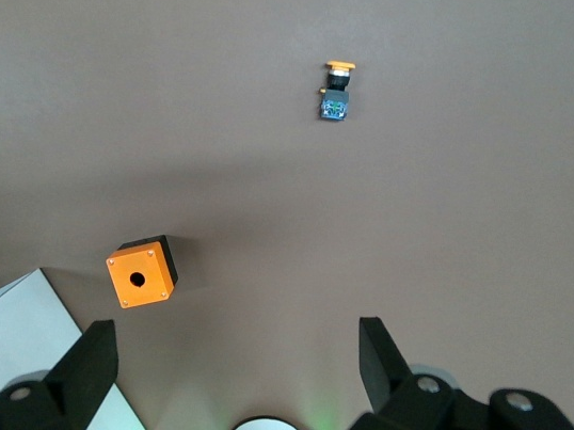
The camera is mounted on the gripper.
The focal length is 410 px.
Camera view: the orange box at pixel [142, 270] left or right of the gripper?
left
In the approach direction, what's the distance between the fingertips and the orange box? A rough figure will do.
around 40 centimetres
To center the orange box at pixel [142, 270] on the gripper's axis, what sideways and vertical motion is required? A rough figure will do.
left: 16 centimetres, down: 12 centimetres
